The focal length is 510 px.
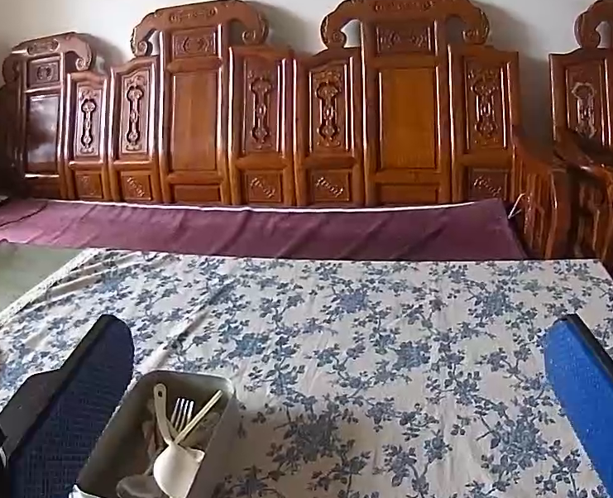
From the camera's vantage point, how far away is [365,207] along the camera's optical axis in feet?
5.172

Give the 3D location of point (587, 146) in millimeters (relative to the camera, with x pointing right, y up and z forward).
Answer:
(858, 292, 1365)

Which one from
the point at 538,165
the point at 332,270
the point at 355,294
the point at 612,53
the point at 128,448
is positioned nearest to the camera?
the point at 128,448

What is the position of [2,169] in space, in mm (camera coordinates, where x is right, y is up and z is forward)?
(-1322, 301, 1910)

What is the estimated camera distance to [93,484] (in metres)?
0.460

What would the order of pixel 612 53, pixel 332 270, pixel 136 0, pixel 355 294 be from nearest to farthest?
pixel 355 294 < pixel 332 270 < pixel 612 53 < pixel 136 0

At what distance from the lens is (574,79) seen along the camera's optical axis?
1.345m

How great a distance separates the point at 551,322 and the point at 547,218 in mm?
402

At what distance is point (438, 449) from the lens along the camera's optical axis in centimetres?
51.8

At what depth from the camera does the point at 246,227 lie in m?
1.463

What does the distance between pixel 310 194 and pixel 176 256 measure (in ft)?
2.209

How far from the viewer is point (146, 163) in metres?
1.732

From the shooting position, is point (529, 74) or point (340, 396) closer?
point (340, 396)

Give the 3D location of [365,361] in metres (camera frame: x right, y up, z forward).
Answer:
(0.078, -0.155, 0.680)

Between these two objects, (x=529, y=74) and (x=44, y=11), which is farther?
(x=44, y=11)

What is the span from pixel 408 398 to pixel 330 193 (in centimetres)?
105.6

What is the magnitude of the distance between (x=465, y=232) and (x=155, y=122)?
1.109 m

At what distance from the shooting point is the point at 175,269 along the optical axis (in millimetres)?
984

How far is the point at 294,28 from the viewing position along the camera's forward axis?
1557 millimetres

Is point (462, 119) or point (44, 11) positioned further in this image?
point (44, 11)

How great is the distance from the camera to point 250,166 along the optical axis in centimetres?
164.1

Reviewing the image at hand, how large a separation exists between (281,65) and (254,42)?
0.127 metres

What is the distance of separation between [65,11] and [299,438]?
1889 mm
